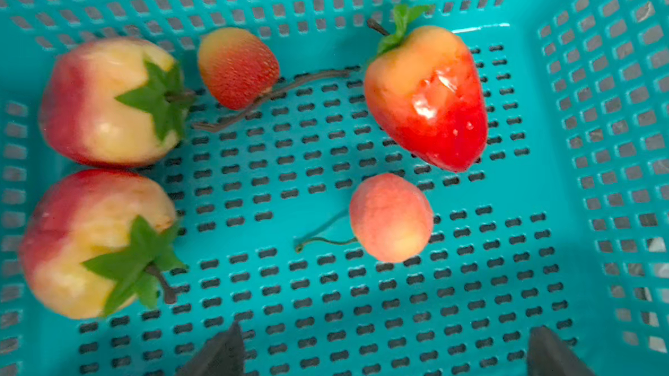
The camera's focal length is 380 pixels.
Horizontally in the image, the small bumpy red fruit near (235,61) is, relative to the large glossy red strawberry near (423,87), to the left.
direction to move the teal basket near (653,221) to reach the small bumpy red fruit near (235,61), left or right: left
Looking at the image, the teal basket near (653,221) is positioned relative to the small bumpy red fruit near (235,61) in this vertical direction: down.
